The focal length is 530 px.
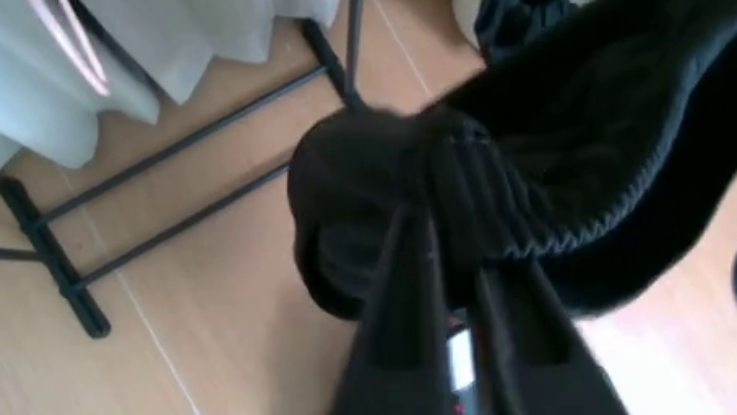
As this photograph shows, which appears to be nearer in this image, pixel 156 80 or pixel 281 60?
pixel 156 80

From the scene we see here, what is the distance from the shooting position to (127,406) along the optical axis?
116.2cm

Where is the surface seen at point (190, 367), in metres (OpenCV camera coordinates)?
(-0.391, 0.354, 1.182)

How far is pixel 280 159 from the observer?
126.2 centimetres

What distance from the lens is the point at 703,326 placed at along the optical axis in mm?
1263

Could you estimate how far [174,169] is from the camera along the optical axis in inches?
48.97

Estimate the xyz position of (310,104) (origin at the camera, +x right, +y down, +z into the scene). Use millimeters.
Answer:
(-134, -244, 1284)

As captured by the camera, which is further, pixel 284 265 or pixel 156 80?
pixel 284 265

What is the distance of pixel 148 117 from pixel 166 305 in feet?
1.368

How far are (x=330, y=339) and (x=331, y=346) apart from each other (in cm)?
1.5

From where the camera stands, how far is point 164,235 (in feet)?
3.993

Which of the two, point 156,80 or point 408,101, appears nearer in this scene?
point 156,80

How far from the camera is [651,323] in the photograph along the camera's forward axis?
126.0cm

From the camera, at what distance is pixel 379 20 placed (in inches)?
52.31

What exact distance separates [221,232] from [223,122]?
0.255 m

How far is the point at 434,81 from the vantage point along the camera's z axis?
1.313 metres

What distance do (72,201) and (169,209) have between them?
8.07 inches

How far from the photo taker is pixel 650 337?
4.115 ft

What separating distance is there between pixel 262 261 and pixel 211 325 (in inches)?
7.00

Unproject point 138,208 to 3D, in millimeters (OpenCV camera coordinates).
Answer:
(-513, 3, 1228)

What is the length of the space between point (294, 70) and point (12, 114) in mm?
574
